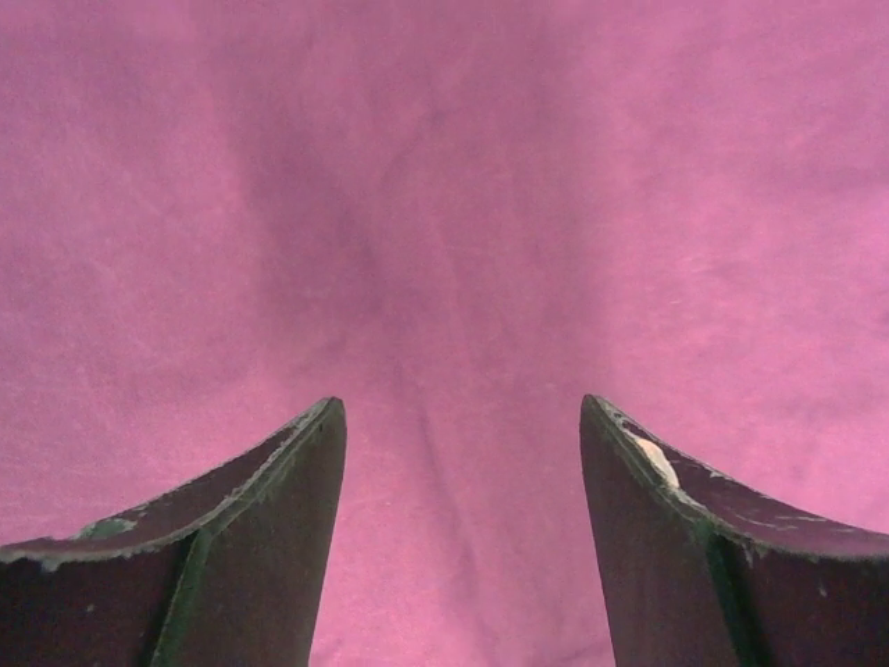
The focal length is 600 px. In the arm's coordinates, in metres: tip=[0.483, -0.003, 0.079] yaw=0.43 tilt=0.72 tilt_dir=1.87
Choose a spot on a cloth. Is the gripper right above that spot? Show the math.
Cloth: at (452, 211)
Going straight down, the gripper lands at: (441, 357)
Offset right in the image ≈ 0.004 m
Offset up in the image ≈ 0.050 m
Image right, in the arm's axes = (cos(yaw), sin(yaw)) = (cos(0.43), sin(0.43)) = (0.909, 0.417)
Image up, in the arm's axes = (-sin(yaw), cos(yaw)) = (-0.417, 0.909)
Move = offset right × image right + offset up × image up = 0.004 × (0.909, 0.417) + 0.050 × (-0.417, 0.909) = (-0.017, 0.047) m
Target = tip + move = (0.483, -0.003) + (-0.017, 0.047) = (0.466, 0.044) m
Length of the move = √((-0.017)² + 0.047²) = 0.050 m
Lined up (within 0.02 m)? 0.050 ≥ 0.02, so no
